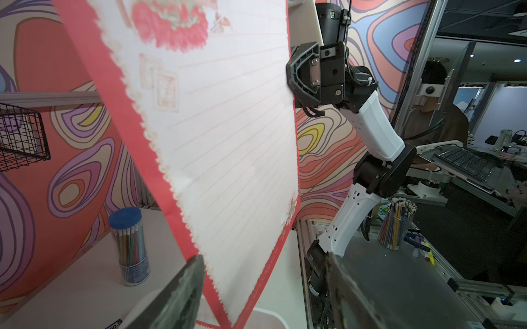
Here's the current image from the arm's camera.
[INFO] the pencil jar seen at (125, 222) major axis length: 0.21 m
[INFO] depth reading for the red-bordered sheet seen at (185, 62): 0.08 m
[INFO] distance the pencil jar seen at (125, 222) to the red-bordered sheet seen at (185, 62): 0.52 m
